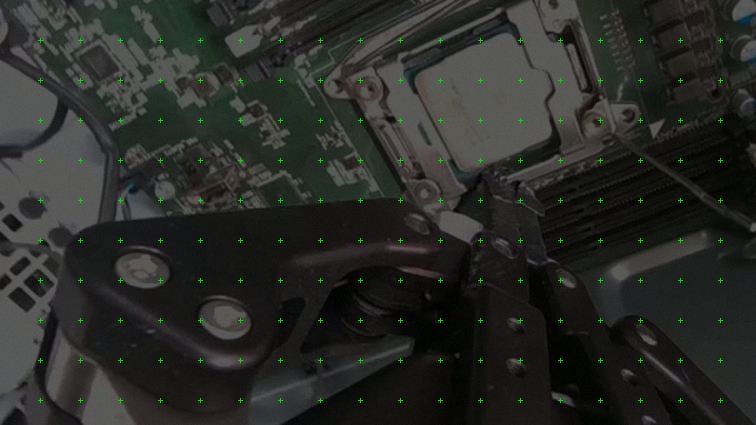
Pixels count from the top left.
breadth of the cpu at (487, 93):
4.2 cm
